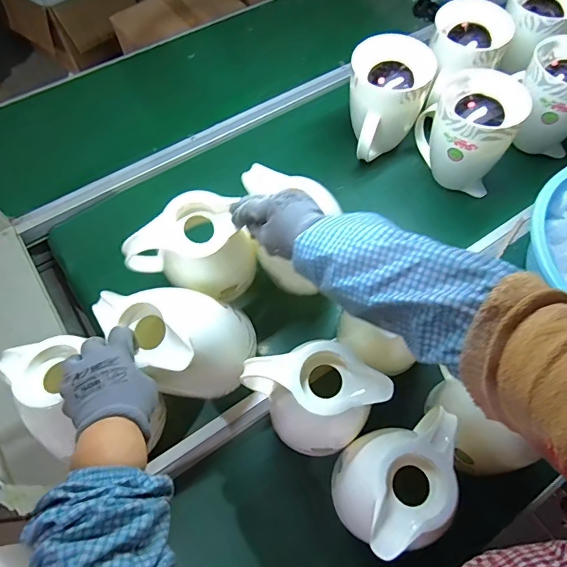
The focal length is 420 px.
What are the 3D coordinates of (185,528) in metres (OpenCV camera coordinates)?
(-0.137, 0.347, 0.608)

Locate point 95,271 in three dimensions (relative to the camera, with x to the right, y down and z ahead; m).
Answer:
(-0.363, -0.023, 0.844)

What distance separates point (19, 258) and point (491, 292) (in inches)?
32.21

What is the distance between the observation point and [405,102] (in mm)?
756

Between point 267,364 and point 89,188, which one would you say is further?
point 89,188

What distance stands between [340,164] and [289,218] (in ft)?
1.462

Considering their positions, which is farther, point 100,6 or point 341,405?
point 100,6

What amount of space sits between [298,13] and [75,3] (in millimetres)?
1368

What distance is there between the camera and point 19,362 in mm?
496

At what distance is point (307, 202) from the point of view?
1.627ft

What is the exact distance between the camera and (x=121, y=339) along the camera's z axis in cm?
46.7

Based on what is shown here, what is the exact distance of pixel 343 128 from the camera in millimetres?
858

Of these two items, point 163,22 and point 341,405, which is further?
point 163,22

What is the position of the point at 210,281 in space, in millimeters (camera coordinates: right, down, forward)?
(-104, -3, 613)

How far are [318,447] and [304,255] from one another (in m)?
0.288

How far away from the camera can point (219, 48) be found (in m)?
1.302

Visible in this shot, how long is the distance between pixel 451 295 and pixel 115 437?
0.321 metres

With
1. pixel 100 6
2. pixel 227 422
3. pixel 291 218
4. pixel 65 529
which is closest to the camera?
pixel 65 529

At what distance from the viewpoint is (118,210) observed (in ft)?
2.914

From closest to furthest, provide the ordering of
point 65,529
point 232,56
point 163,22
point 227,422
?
point 65,529, point 227,422, point 232,56, point 163,22

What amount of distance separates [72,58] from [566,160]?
7.430ft

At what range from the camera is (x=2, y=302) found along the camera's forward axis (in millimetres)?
766

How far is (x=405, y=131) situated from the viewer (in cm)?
87.9
